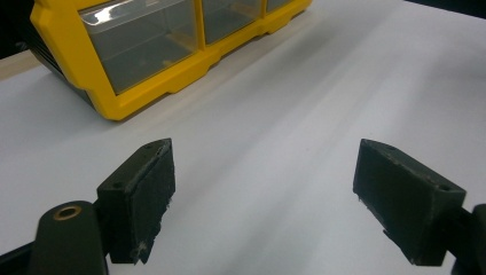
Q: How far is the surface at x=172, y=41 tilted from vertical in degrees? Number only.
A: 3
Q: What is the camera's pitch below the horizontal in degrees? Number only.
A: 50
